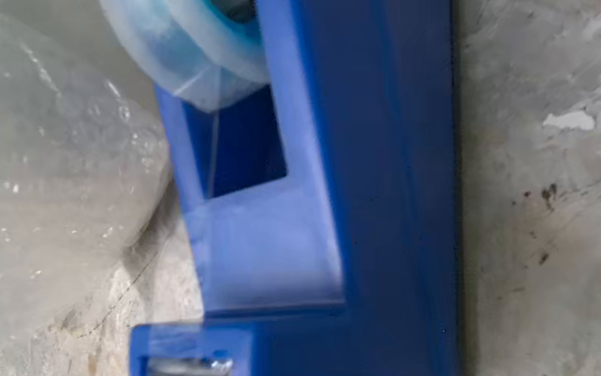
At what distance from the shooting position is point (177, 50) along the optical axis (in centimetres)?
11.2

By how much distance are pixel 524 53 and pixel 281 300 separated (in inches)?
3.37

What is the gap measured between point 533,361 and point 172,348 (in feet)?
0.270

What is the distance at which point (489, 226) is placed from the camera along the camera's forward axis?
0.440 ft

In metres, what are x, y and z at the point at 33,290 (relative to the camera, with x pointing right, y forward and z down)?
(-0.103, 0.194, 0.037)

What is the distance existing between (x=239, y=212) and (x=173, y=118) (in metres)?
0.028

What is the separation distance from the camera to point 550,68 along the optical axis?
13.5 centimetres

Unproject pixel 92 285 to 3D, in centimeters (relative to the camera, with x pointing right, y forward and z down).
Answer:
(-9.0, 22.1, 4.0)

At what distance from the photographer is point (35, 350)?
29.6cm

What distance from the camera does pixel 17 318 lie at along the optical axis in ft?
0.641

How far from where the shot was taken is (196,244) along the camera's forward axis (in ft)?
0.404

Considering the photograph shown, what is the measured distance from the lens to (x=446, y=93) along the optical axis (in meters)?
0.140

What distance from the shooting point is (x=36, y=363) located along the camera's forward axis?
291mm

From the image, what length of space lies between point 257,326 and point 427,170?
0.191 ft

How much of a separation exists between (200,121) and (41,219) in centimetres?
9.2

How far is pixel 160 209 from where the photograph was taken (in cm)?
23.2

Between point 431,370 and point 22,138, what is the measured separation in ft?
0.474

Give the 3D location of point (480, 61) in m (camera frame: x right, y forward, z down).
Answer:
(0.048, 0.148, -0.030)
